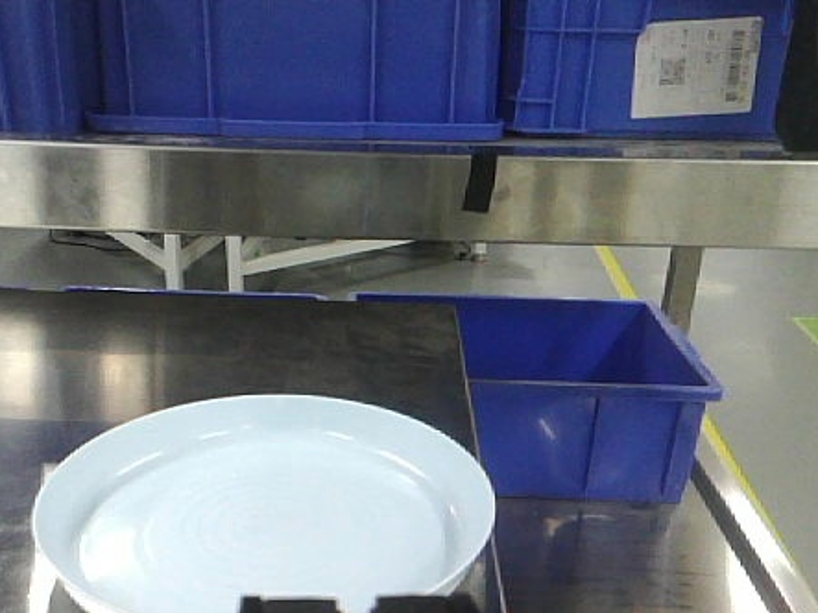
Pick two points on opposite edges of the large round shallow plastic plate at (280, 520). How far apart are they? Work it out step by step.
Real size ≈ 17.4 cm
Opposite edges: (39, 549), (492, 496)
Apparent size = √((492 - 39)² + (549 - 496)²) = 456 px
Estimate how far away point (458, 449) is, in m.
0.405
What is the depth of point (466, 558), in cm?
33.2
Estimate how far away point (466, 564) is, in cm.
32.5
